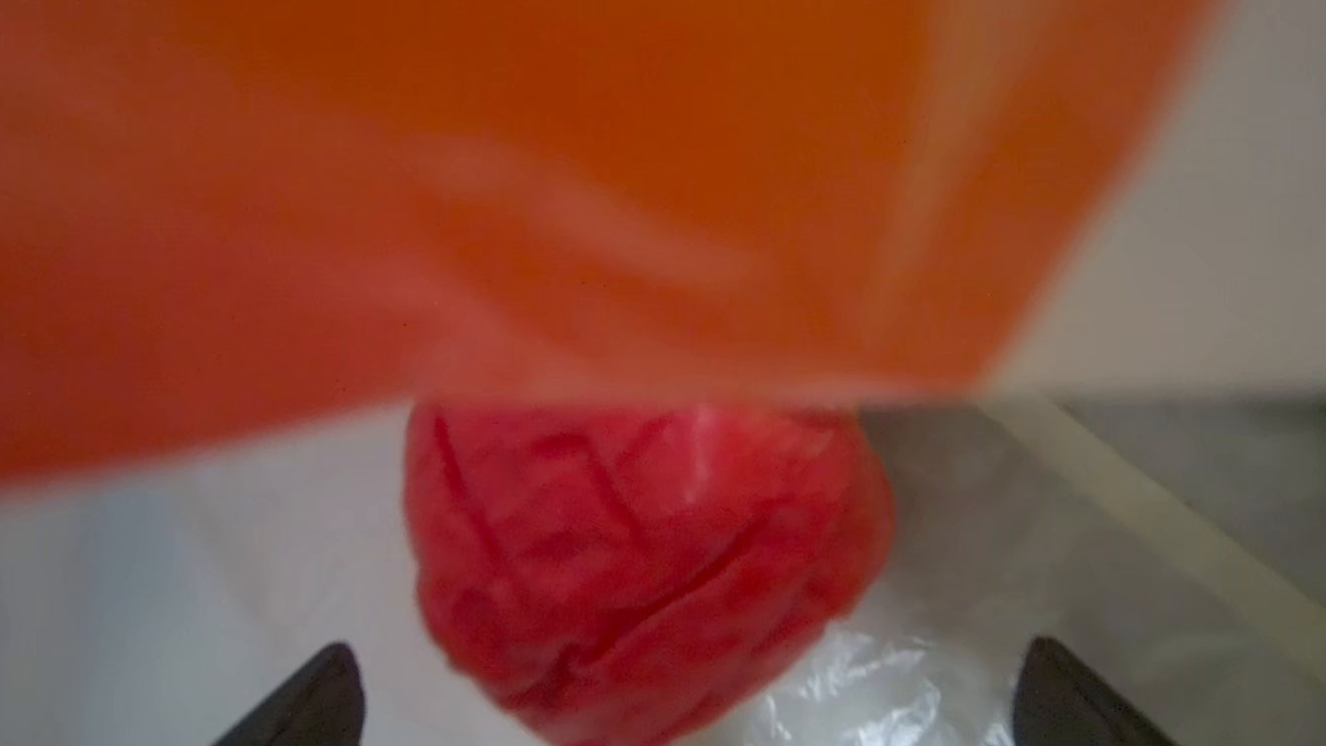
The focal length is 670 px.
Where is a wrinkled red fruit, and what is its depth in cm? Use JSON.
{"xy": [642, 551], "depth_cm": 7.9}
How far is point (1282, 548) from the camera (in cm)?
9.7
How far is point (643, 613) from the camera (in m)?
0.080
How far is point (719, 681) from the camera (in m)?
0.084
